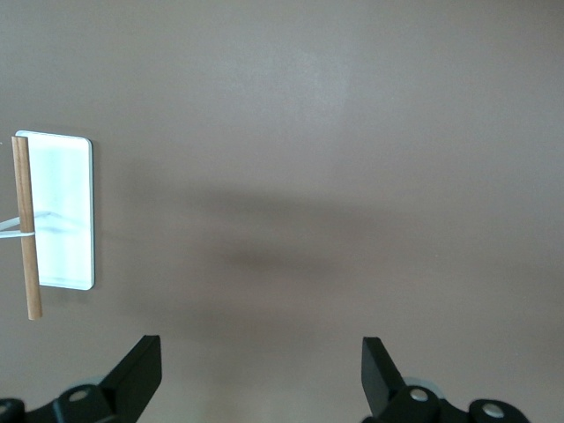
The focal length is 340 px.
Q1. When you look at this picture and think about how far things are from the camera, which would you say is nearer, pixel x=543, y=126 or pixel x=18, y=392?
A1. Pixel x=543, y=126 is the nearer one.

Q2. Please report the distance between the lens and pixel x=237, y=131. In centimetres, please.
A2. Roughly 48.4 centimeters from the viewpoint.

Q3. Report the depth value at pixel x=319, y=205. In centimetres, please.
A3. 50.7 centimeters, roughly.

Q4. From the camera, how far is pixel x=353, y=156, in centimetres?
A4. It's about 48.8 centimeters away.

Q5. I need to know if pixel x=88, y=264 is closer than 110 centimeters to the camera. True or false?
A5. true

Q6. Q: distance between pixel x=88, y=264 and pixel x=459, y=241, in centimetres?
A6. I'd say 57.4 centimeters.

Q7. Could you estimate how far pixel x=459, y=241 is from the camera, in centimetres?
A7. Roughly 51.5 centimeters.

